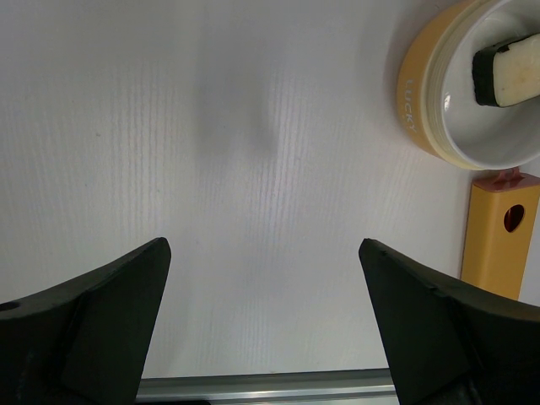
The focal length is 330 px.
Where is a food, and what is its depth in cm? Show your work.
Location: (507, 67)
Opposite edges: (506, 40), (506, 106)
Apparent size = 106 - 40 = 66 px
True size ≈ 4.3 cm
Depth = focal length × true size / apparent size = 330 × 4.3 / 66 = 21.5 cm
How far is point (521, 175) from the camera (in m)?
0.28
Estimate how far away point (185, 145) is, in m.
0.24
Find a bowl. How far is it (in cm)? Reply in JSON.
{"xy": [475, 137], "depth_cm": 25.6}
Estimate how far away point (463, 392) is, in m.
0.08
